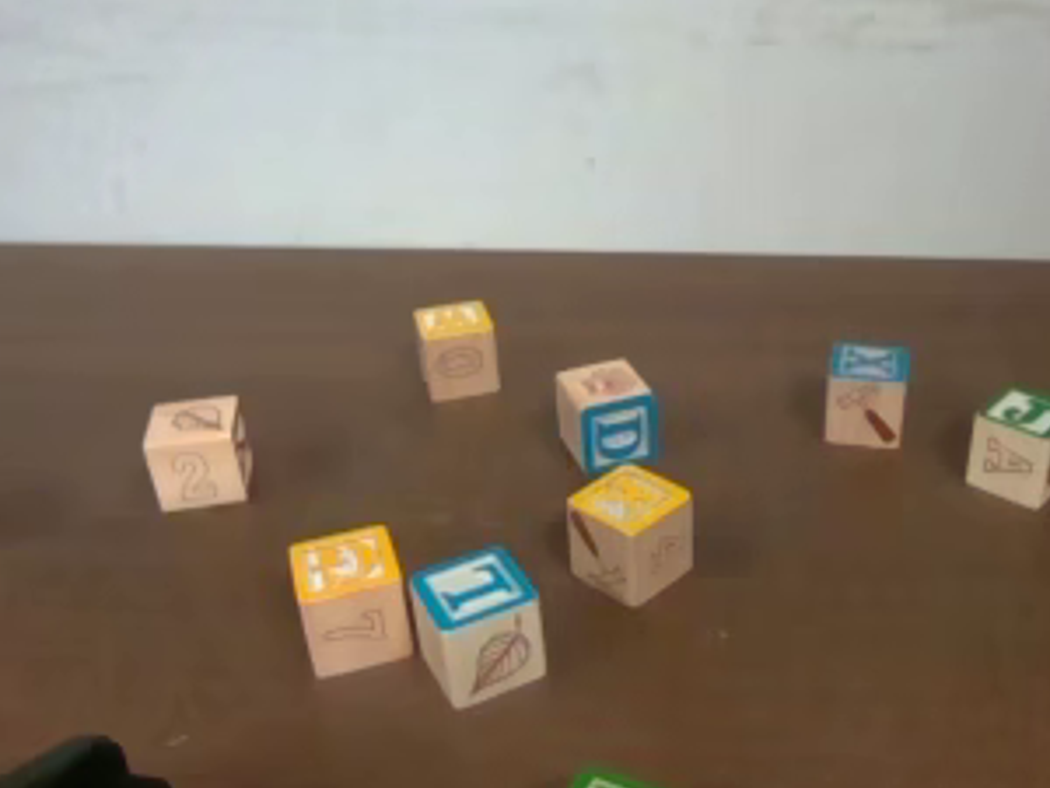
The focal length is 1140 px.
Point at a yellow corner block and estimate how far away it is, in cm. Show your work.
Pixel: (344, 565)
Edge pixels: (296, 576), (394, 552)
Apparent size = √((394 − 296)² + (576 − 552)²) = 101 px
Actual size ≈ 2.9 cm
Depth = focal length × actual size ÷ apparent size = 1140 × 2.9 ÷ 101 = 32.7 cm
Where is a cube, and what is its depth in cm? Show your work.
Pixel: (477, 611)
Edge pixels: (457, 558), (501, 691)
Apparent size = √((501 − 457)² + (691 − 558)²) = 140 px
Actual size ≈ 4.1 cm
Depth = focal length × actual size ÷ apparent size = 1140 × 4.1 ÷ 140 = 33.4 cm
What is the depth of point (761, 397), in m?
0.49
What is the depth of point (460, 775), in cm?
31.2
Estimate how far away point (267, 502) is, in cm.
42.6
